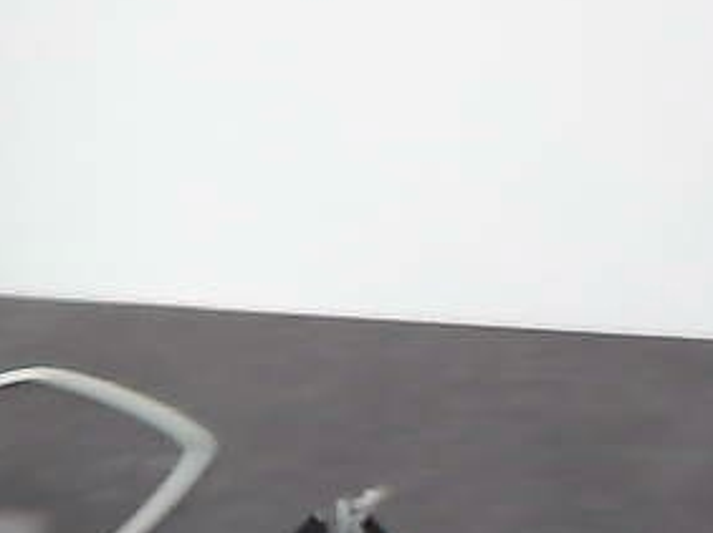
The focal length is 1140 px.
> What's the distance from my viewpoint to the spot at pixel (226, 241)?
Estimated at 78.8 cm.
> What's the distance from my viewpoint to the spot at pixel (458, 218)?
Estimated at 76.8 cm.
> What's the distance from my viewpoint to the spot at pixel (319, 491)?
Estimated at 62.2 cm.
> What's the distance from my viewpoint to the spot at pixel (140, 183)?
Estimated at 77.3 cm.
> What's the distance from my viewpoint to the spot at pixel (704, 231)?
Estimated at 76.0 cm.
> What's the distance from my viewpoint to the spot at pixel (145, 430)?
Estimated at 66.9 cm.
